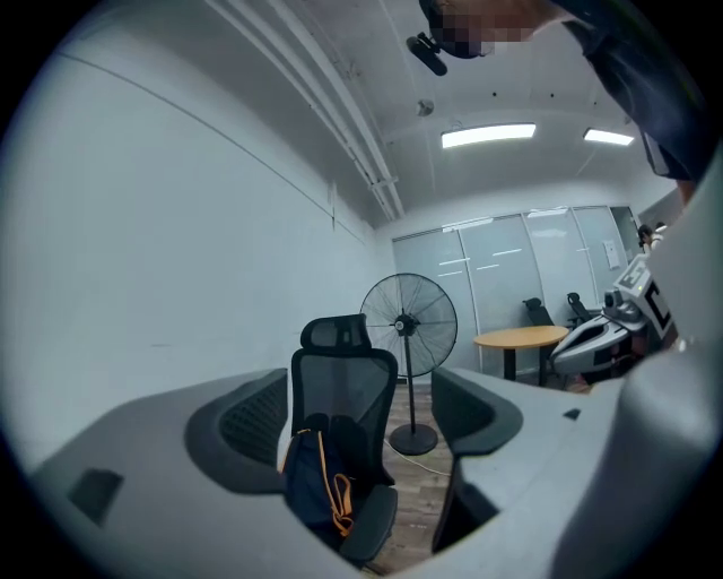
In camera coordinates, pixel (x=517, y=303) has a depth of 6.0 feet.
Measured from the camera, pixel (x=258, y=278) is 2.6 feet away.
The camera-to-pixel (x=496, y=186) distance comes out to 6.7 feet.
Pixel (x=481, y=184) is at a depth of 7.0 feet.
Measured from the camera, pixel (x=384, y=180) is 5.9 feet away.
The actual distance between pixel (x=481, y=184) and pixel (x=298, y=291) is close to 10.0 feet.
